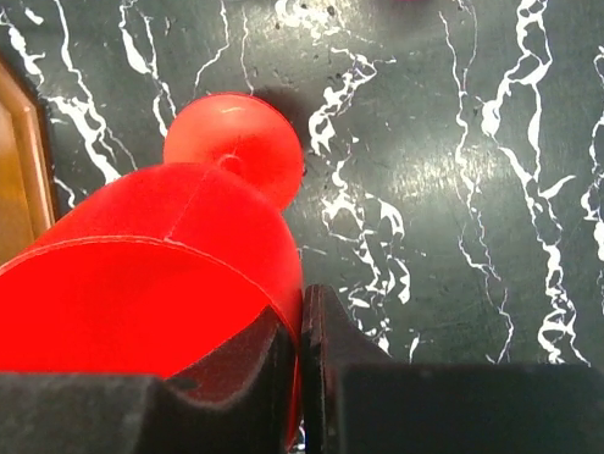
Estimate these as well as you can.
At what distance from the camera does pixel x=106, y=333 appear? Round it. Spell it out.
fifteen centimetres
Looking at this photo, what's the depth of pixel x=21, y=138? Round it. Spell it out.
thirty-two centimetres
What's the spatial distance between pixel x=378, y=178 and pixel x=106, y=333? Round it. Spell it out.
twenty-one centimetres
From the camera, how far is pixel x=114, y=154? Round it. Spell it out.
thirty-three centimetres
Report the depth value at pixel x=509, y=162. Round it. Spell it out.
thirty centimetres
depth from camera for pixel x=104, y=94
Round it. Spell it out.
thirty-two centimetres
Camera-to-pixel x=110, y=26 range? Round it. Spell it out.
thirty centimetres
